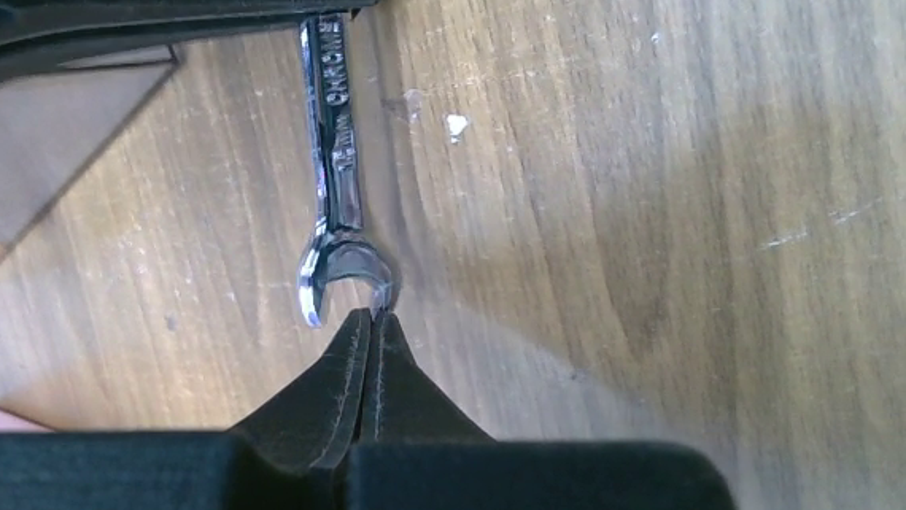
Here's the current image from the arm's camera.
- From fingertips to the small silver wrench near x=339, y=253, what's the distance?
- Around 0.8 inches
